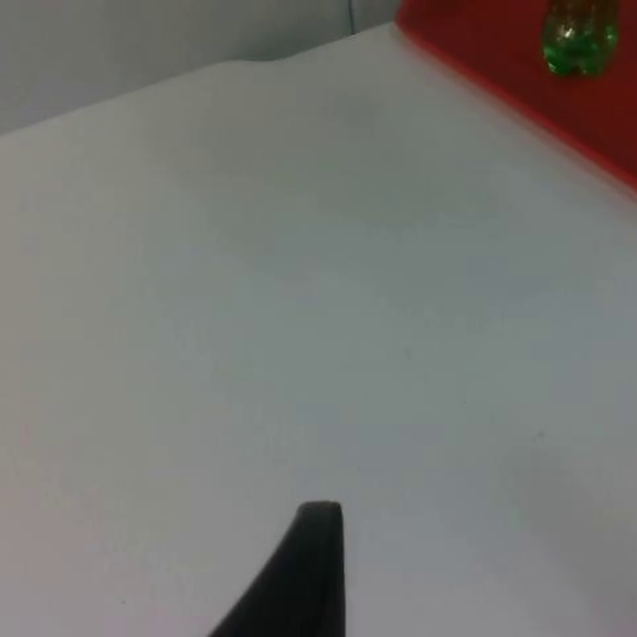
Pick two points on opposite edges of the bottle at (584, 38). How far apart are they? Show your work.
Real span ~ 6.0 cm
Endpoints: (540, 38), (617, 38)
Span in the image = 617 - 540 = 77 px
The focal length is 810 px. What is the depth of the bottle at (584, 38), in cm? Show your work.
Depth = focal length * real span / span in the image = 810 * 6.0 / 77 = 63.1 cm
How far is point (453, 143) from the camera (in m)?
0.636
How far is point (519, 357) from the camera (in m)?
0.493
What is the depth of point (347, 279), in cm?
55.0
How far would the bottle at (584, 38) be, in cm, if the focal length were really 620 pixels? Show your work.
Depth = focal length * real span / span in the image = 620 * 6.0 / 77 = 48.3 cm
